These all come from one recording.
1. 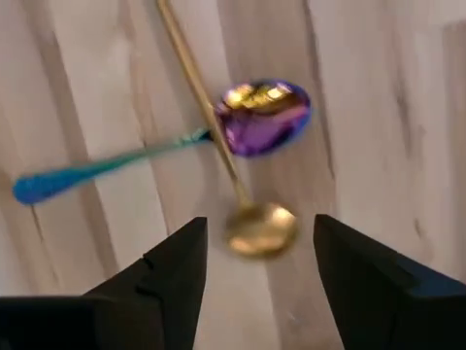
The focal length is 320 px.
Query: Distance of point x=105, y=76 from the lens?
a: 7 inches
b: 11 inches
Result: a
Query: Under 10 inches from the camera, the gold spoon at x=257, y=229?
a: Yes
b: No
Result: a
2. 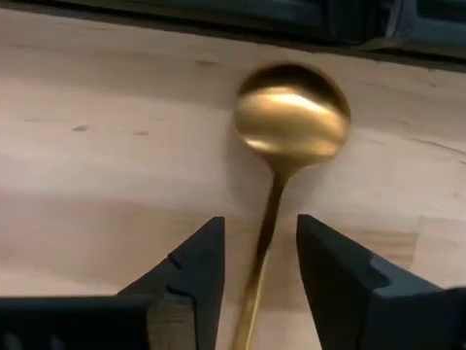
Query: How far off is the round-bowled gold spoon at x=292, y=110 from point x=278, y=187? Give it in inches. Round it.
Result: 1 inch
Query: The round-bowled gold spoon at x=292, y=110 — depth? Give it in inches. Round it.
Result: 4 inches
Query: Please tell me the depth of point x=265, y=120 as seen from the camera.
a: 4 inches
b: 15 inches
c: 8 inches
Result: a
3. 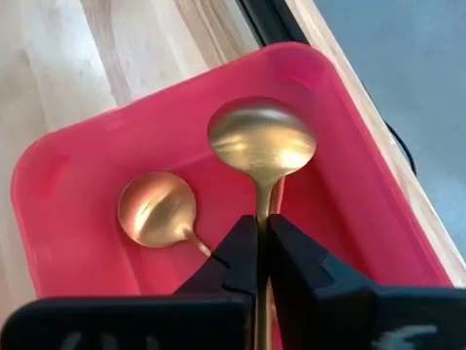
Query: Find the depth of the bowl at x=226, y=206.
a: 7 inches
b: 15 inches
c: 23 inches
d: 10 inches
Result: a
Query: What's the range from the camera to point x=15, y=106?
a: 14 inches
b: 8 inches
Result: b
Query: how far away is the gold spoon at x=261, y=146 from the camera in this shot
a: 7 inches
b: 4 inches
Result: b
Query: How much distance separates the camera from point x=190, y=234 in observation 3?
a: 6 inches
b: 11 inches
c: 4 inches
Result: a
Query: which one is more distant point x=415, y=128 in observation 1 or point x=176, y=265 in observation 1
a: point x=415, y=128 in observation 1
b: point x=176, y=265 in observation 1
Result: a
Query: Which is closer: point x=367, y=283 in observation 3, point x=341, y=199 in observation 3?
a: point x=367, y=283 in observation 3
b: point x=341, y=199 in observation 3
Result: a
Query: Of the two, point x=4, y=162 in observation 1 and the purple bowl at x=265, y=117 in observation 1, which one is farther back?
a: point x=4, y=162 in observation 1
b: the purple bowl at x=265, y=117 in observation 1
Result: a
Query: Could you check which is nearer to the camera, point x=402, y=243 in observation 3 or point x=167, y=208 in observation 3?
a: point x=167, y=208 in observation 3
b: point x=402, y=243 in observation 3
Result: b
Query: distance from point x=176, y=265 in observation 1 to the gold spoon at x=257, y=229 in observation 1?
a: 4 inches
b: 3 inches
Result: a
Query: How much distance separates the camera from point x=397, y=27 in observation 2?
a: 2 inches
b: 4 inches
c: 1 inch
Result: b
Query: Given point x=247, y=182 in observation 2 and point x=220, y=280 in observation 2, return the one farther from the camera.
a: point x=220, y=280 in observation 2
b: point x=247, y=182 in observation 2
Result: b
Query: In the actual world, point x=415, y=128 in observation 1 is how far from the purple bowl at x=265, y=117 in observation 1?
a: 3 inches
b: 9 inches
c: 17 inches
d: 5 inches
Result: a
